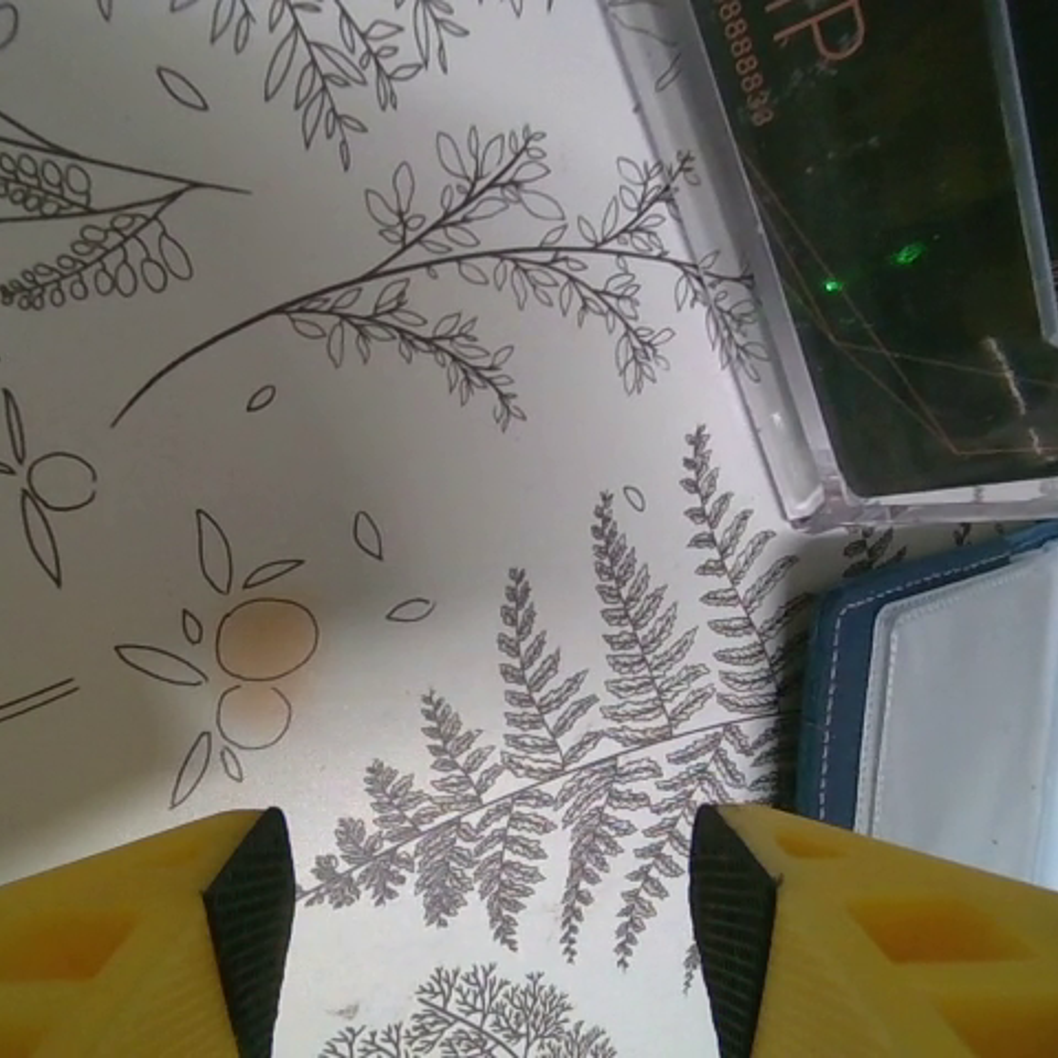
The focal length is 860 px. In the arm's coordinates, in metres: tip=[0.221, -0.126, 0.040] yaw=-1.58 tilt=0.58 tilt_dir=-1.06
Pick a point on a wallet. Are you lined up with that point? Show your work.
Wallet: pixel (997, 728)
Spot straight below the gripper: (387, 749)
Error right in the picture ≈ 0.128 m
Error up in the picture ≈ -0.022 m (as if seen from straight overhead; perspective puts the point's pixel above the landing spot)
Picture right, in the arm's axes = (cos(yaw), sin(yaw)) = (cos(-1.58), sin(-1.58)) = (-0.009, -1.000)
Picture up, in the arm's axes = (-sin(yaw), cos(yaw)) = (1.000, -0.009)
Move = error right · picture right + error up · picture up = 0.128 · (-0.009, -1.000) + (-0.022) · (1.000, -0.009) = (-0.023, -0.128) m
Target = tip + move = (0.221, -0.126) + (-0.023, -0.128) = (0.198, -0.254) m
Distance to move = √((-0.023)² + (-0.128)²) = 0.130 m
Lined up (within 0.02 m)? 0.130 ≥ 0.02, so no
